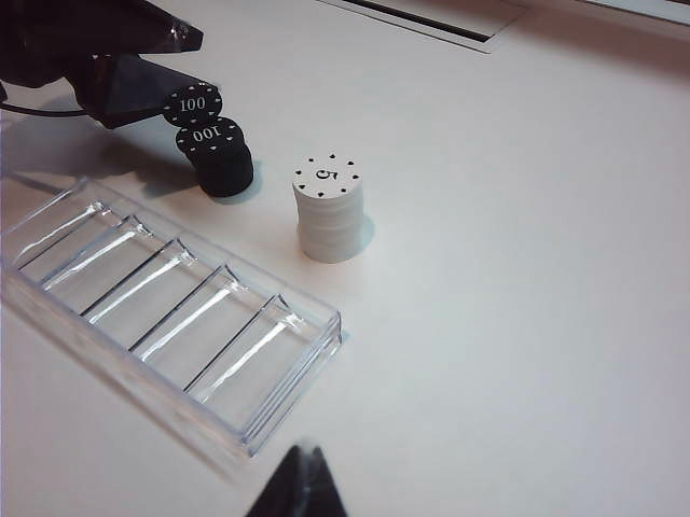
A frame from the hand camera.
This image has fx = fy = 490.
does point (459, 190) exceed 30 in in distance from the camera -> no
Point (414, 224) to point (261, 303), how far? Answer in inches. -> 4.4 in
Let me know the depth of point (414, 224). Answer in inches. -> 12.6 in
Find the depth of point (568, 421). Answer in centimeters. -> 22.9 cm
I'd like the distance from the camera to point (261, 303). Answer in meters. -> 0.285 m
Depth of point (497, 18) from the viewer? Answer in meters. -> 0.506 m
